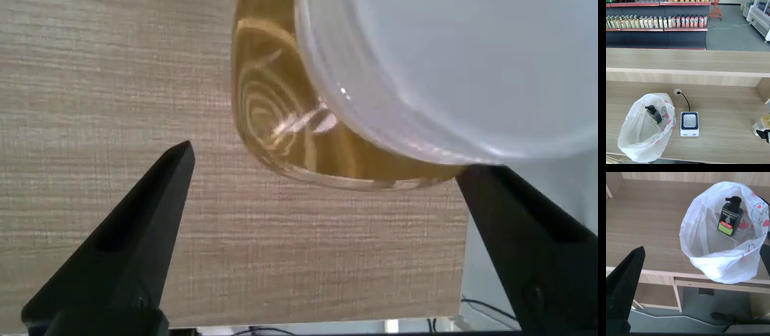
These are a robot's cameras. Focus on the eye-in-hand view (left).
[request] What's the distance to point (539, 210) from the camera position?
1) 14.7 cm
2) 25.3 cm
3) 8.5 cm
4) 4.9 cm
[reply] 3
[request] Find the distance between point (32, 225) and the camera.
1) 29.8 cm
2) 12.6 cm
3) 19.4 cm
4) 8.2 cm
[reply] 3
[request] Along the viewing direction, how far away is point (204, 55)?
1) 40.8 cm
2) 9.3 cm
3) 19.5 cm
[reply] 3
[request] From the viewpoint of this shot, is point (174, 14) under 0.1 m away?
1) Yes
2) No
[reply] 2
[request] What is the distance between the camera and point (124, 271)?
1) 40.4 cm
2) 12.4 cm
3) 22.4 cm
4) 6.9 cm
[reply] 4
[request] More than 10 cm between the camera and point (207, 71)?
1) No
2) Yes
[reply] 2
